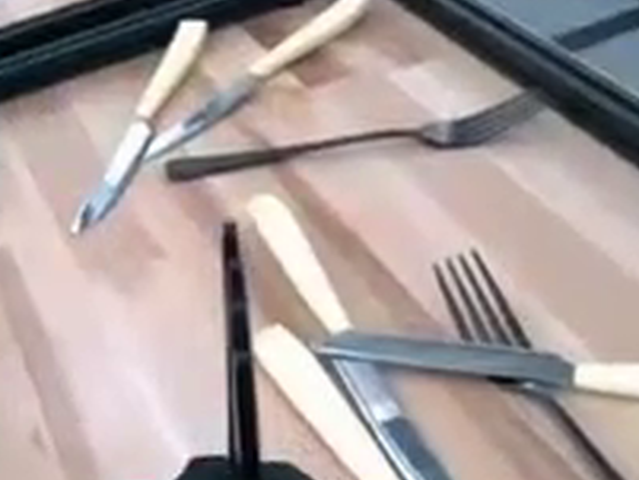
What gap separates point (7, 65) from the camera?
68.4cm

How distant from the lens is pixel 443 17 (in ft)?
2.218

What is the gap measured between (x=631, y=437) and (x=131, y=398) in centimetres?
20.2

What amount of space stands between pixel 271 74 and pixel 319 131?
74mm

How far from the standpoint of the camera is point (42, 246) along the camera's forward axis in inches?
21.38

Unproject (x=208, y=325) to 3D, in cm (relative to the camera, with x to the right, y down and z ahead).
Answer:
(-5.3, 4.0, 48.1)

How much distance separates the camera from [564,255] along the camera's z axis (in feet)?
1.627

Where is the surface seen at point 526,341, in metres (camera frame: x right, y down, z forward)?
(0.084, 0.043, 0.451)

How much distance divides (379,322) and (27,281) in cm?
18.5

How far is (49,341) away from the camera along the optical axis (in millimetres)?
482

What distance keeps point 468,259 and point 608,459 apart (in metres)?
0.129

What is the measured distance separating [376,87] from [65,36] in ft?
0.761

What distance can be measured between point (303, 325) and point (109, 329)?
0.093 m

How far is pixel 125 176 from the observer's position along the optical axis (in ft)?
1.921

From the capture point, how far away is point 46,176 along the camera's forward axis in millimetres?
598

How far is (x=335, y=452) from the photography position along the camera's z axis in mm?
409

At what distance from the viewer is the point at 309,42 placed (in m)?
0.673

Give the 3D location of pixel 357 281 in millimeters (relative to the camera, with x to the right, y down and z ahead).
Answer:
(16, 20, 496)
